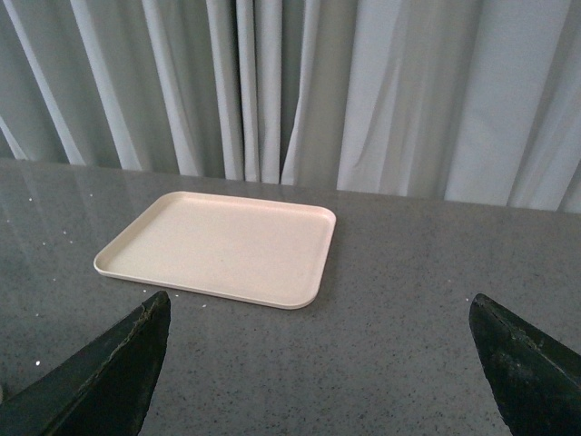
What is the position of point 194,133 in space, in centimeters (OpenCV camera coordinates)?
(-18.4, -16.9, 69.1)

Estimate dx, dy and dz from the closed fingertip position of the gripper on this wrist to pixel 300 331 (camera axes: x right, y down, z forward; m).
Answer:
(0.002, 0.096, 0.292)

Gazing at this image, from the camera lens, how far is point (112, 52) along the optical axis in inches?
24.51

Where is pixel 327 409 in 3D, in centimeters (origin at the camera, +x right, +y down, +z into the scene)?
(3.2, 16.6, 31.9)

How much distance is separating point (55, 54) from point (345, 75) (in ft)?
1.779

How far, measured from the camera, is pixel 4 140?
796 mm

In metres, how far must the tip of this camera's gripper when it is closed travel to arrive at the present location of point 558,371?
0.054

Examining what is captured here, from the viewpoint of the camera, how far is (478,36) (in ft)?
1.627

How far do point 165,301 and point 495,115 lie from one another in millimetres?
574

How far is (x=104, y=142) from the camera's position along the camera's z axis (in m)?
0.767

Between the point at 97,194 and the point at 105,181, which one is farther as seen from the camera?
the point at 105,181

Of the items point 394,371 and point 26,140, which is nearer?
point 394,371

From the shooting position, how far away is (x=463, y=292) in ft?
1.448

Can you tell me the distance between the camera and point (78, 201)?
64.7 centimetres

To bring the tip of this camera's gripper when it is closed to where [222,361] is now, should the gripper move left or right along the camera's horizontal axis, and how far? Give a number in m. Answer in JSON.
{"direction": "left", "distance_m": 0.076}

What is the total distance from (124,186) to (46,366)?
1.344 feet

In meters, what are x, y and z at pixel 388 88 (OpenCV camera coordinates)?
(0.141, -0.194, 0.523)

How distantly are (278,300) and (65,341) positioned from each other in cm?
23.4

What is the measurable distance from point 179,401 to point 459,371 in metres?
0.268

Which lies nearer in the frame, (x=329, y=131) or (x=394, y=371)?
(x=394, y=371)

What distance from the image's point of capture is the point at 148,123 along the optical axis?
0.718 m

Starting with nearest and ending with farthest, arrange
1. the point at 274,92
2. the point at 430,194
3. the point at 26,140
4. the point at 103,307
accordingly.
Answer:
the point at 103,307 < the point at 274,92 < the point at 430,194 < the point at 26,140

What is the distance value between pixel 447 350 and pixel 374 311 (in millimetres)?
85

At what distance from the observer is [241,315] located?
41.2 cm

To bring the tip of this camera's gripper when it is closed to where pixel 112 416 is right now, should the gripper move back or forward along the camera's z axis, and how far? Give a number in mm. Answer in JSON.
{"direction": "back", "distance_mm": 28}

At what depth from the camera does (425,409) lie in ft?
1.043

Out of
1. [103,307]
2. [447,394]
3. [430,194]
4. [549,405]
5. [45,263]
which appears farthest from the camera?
[430,194]
